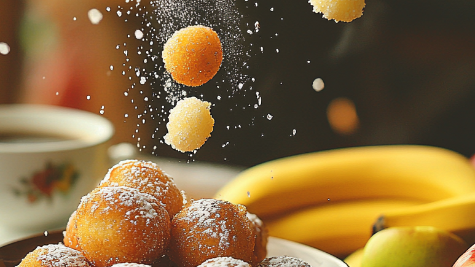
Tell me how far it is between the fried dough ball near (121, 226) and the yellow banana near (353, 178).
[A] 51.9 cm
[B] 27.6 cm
[B]
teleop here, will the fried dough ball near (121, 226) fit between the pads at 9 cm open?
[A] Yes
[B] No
[A]
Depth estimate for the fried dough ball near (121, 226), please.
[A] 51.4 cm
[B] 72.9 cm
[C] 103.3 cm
[A]
